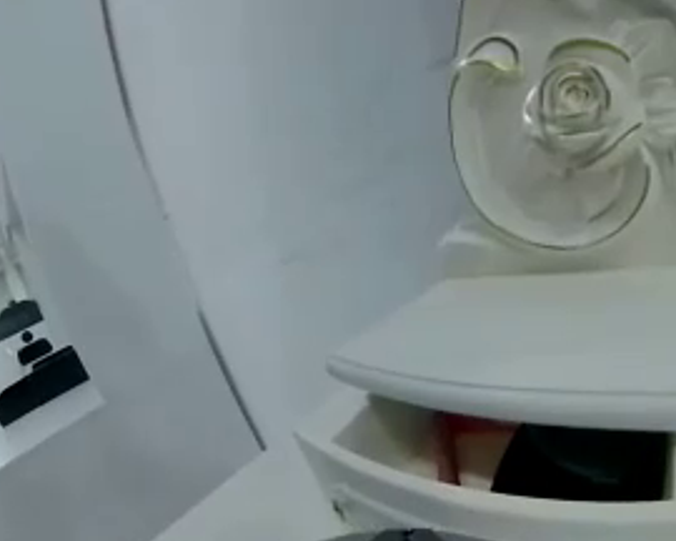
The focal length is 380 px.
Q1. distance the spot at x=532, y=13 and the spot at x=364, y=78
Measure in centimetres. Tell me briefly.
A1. Approximately 17.5 centimeters.

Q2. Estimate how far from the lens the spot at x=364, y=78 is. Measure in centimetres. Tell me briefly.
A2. 33.2 centimeters from the camera.

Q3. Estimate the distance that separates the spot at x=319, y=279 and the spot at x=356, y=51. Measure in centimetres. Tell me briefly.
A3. Around 25.0 centimeters.

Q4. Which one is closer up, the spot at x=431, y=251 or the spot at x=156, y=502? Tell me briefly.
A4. It looks like the spot at x=431, y=251 is nearer.

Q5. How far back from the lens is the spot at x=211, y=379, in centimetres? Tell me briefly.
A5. Looks like 76.3 centimeters.

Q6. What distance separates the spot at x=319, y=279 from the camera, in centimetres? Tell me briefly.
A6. Around 46.4 centimeters.

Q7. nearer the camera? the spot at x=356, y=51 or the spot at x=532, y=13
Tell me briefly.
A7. Looks like the spot at x=532, y=13.

